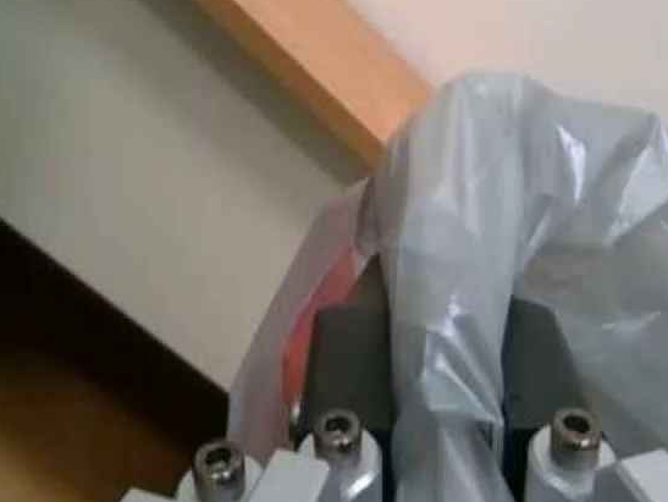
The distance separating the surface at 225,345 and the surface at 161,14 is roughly 15 cm.
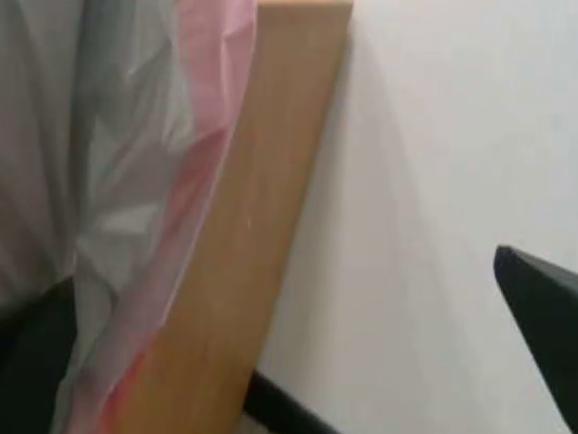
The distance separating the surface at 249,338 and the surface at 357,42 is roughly 29 cm.
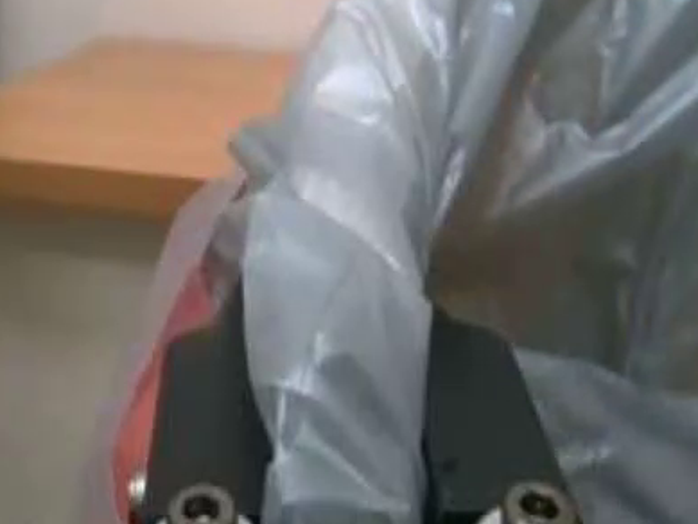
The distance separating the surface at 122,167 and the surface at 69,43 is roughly 36 cm.
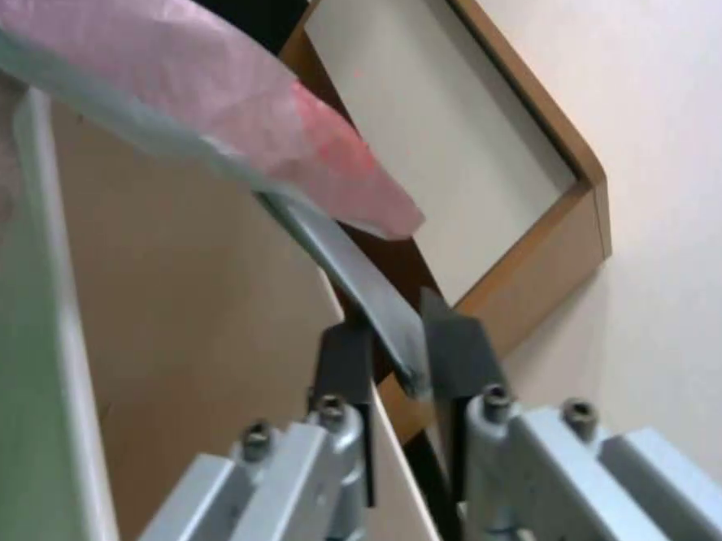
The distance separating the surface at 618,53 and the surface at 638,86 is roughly 5 cm.
